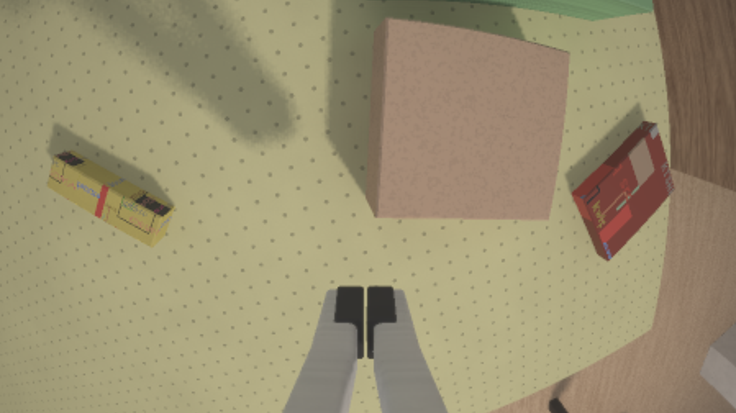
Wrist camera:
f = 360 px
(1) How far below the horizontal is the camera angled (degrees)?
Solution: 71 deg
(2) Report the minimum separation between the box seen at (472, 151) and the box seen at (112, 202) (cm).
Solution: 8.6 centimetres
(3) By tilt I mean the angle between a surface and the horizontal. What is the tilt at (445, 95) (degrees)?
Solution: 0 deg
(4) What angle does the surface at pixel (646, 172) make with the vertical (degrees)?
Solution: 90 deg
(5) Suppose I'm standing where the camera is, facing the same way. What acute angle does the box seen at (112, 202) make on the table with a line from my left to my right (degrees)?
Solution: 31 deg
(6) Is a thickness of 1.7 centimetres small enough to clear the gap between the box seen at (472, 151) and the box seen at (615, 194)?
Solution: yes
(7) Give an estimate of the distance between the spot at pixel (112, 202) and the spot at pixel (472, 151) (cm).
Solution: 14.6 centimetres
